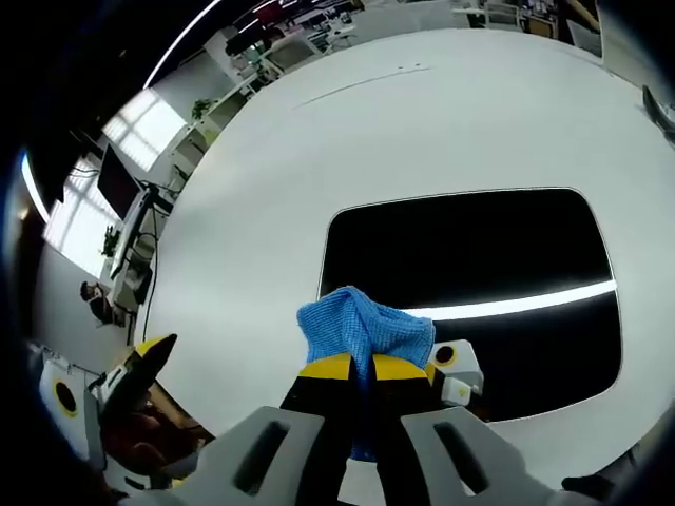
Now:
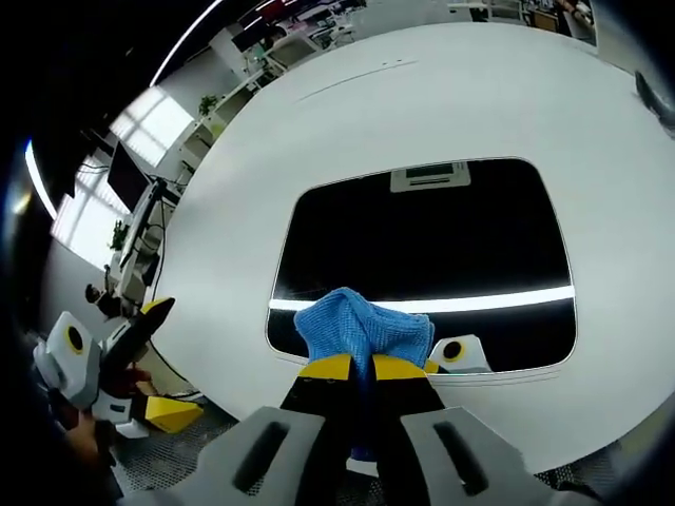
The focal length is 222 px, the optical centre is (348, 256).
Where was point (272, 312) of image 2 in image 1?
hidden
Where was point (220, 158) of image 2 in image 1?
[216, 166]
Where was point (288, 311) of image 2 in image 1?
hidden
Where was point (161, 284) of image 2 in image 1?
[155, 302]
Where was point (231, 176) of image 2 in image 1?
[229, 187]
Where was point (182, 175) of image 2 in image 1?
[175, 180]
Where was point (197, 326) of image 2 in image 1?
[200, 362]
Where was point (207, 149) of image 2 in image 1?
[200, 154]
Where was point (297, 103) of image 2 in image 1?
[302, 108]
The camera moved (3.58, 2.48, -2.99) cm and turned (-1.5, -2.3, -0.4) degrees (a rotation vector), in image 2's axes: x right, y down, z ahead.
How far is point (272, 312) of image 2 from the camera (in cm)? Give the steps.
Same point in image 1: hidden, so can't triangulate
Depth: about 18.4 cm
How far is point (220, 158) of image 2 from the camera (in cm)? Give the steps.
Same point in image 1: (216, 166)
Lens distortion: too large to triangulate
Depth: about 49.9 cm
